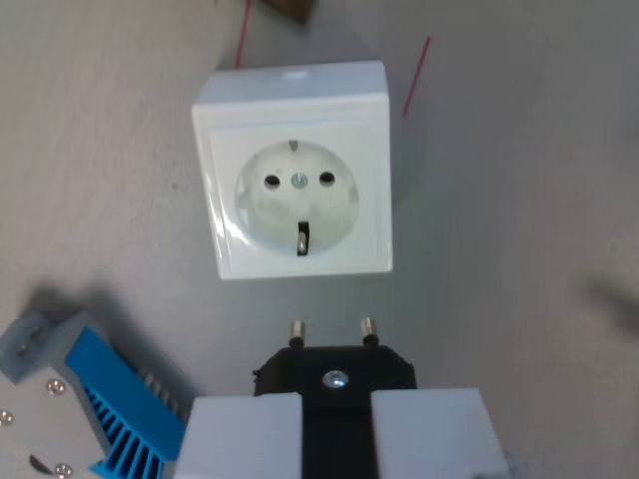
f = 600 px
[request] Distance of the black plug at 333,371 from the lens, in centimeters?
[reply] About 11.9cm.
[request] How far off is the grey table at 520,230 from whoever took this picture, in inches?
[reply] About 9.9in.
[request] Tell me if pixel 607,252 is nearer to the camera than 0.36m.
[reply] Yes.
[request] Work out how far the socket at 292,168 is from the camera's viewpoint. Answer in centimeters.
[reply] About 20.3cm.
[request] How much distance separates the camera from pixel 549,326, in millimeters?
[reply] About 272mm.
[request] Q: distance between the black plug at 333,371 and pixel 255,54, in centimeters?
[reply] About 14.2cm.
